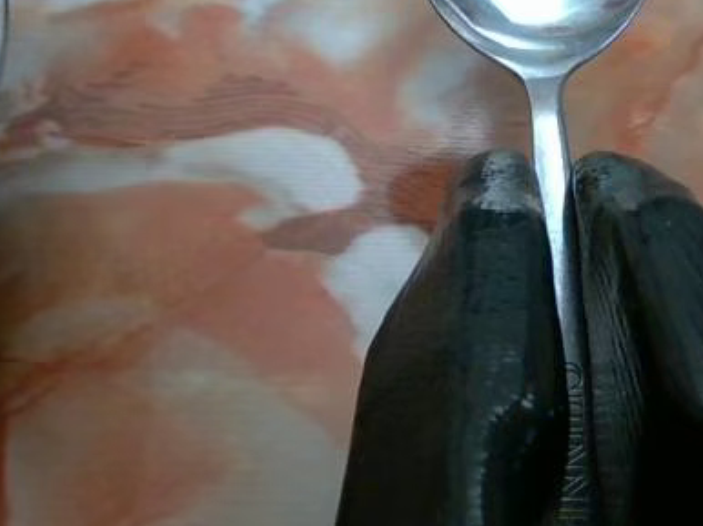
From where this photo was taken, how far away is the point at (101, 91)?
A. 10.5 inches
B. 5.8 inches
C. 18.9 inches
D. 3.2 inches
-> B. 5.8 inches
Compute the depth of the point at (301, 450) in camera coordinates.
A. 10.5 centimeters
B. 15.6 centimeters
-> A. 10.5 centimeters
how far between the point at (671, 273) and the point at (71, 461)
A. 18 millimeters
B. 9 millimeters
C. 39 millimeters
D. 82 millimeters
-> D. 82 millimeters
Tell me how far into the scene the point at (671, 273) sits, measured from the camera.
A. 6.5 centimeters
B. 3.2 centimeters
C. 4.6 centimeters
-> A. 6.5 centimeters
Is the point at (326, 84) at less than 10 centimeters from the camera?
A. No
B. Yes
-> A. No
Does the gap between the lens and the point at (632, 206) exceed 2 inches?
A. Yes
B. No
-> A. Yes
